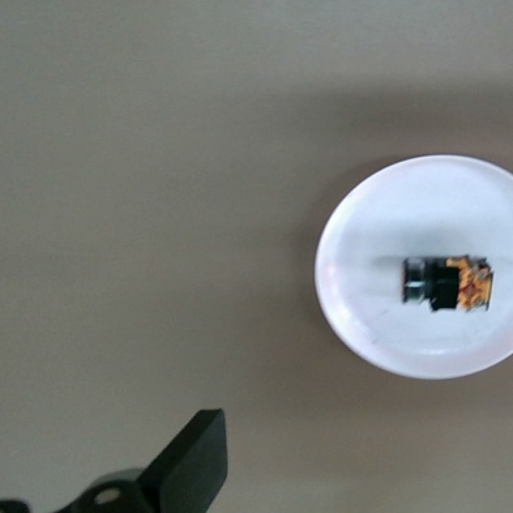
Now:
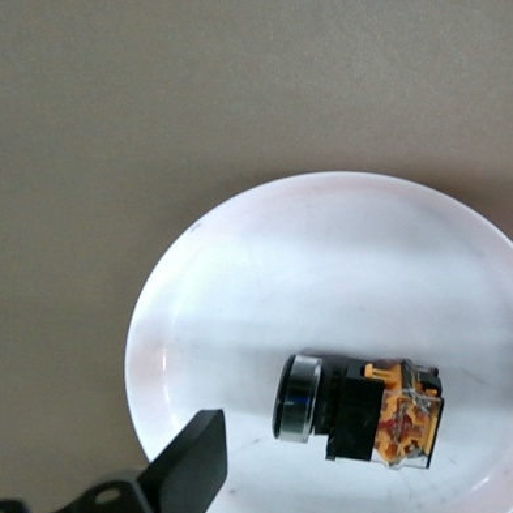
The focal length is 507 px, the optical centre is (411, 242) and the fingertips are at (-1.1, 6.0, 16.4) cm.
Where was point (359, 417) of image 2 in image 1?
[448, 287]
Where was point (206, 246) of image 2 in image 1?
[351, 205]
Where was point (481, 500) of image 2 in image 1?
out of view
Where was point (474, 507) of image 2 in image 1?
out of view
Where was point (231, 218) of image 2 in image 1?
[364, 188]
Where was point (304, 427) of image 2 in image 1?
[420, 296]
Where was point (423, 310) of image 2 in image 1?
[474, 224]
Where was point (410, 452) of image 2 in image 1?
[477, 303]
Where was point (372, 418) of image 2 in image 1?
[455, 287]
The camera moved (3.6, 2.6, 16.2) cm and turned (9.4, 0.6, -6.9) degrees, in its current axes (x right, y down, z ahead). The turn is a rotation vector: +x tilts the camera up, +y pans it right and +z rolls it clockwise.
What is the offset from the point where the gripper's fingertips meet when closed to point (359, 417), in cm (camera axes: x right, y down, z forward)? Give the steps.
Match in image 1: (448, 287)
Lens distortion: small
Without the rotation = (448, 287) rotated by (-9.4, -0.6, 6.9) degrees = (433, 377)
Shift in x = 433 - 359 = 74 px
Pixels from centre = 433 - 411 = 22 px
Depth = (focal length * move right - pixels from centre * move ahead) / shift = (507 * 3.6 - 22 * 16.2) / 74 = (1825.2 - 356.4) / 74 = 1468.8 / 74 = 19.8 cm
Right of the camera = (x - centre x) * depth / focal length = (359 - 411) * 19.8 / 507 = -2.0 cm
Down from the camera = (y - centre y) * depth / focal length = (417 - 242) * 19.8 / 507 = 6.8 cm
Offset = (right, down, depth) - fingertips = (-2.0, 6.8, 19.8) - (-1.1, 6.0, 16.4) = (-0.9, 0.8, 3.4) cm
Between the fingers? no
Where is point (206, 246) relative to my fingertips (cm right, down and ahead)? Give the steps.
Match in image 1: (351, 205)
Lens distortion: small
Without the rotation = (351, 205) rotated by (-9.4, -0.6, 6.9) degrees = (345, 281)
Shift in x = 345 - 206 = 139 px
Pixels from centre = 345 - 411 = -66 px
Depth = (focal length * move right - pixels from centre * move ahead) / shift = (507 * 3.6 - (-66) * 16.2) / 139 = (1825.2 - (-1069.2)) / 139 = 2894.4 / 139 = 20.8 cm
Right of the camera = (x - centre x) * depth / focal length = (206 - 411) * 20.8 / 507 = -8.4 cm
Down from the camera = (y - centre y) * depth / focal length = (246 - 242) * 20.8 / 507 = 0.2 cm
Offset = (right, down, depth) - fingertips = (-8.4, 0.2, 20.8) - (-1.1, 6.0, 16.4) = (-7.3, -5.8, 4.4) cm
Between the fingers? no
